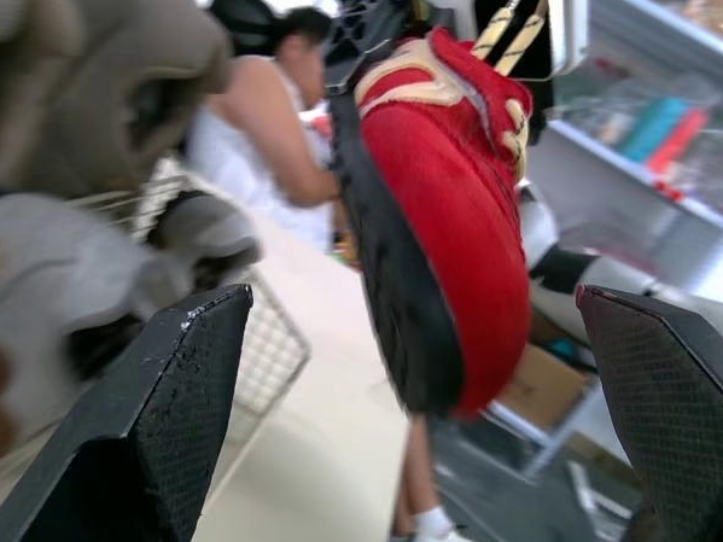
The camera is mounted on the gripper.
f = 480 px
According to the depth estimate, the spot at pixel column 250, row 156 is 1.041 m from the camera.
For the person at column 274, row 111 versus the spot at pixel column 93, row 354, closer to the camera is the spot at pixel column 93, row 354.
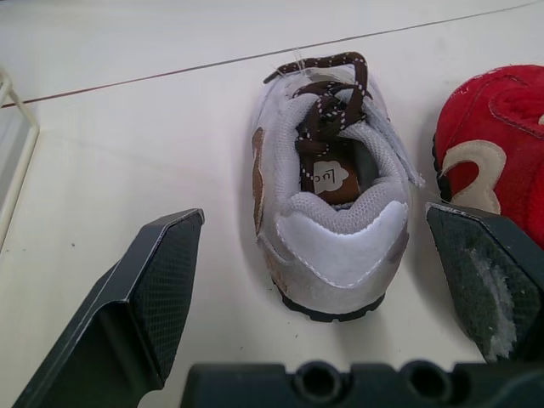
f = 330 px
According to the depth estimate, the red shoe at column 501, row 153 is 0.128 m from the camera.
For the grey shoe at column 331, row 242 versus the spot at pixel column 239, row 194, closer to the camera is the grey shoe at column 331, row 242.
